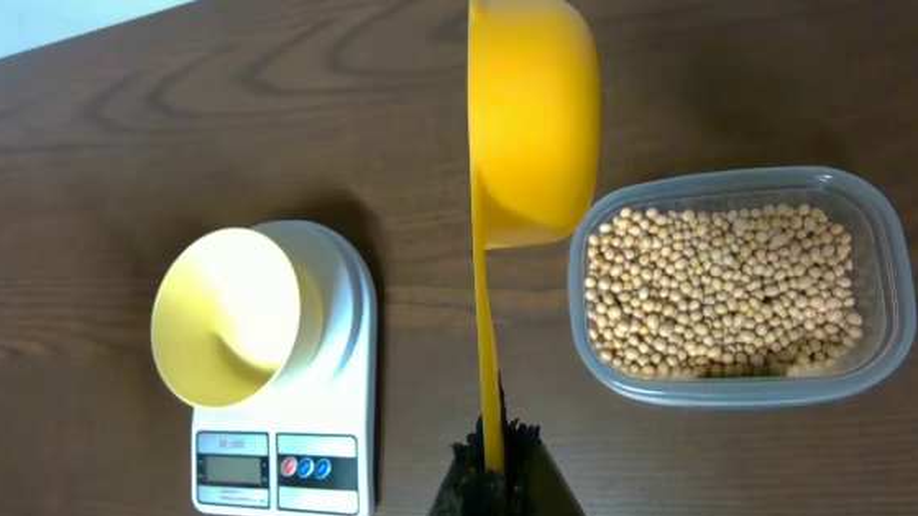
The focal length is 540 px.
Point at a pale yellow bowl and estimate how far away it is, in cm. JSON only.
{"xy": [225, 314], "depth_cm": 39.1}
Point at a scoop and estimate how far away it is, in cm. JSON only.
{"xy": [532, 51], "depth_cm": 11.3}
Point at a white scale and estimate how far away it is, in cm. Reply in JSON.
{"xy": [281, 446], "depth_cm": 38.8}
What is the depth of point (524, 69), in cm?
11.2
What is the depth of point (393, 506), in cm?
37.6
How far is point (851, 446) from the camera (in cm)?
30.4
